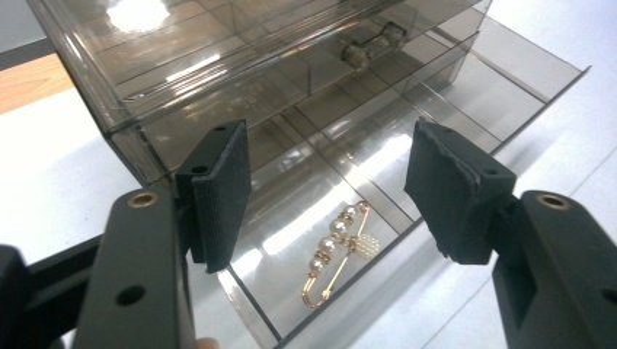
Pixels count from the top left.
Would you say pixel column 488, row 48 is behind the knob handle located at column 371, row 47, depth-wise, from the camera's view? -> Yes.
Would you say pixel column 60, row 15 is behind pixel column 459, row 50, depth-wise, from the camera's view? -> No.
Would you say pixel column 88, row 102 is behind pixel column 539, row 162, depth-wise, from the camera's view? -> No.
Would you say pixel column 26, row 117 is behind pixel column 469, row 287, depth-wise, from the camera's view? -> Yes.
